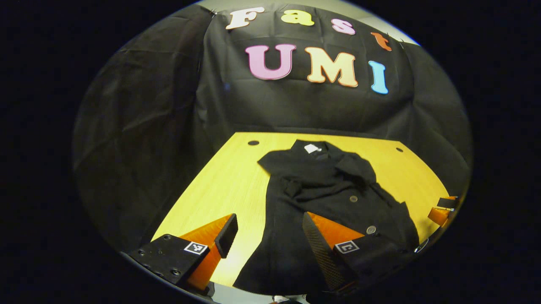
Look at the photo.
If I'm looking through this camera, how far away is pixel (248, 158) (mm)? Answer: 475 mm.
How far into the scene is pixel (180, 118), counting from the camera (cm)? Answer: 56.8 cm.
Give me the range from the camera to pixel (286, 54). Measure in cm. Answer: 58.9 cm.
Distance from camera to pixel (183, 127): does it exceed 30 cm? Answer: Yes.
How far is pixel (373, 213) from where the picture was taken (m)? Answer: 0.207 m.
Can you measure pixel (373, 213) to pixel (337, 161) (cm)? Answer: 23.2 cm.
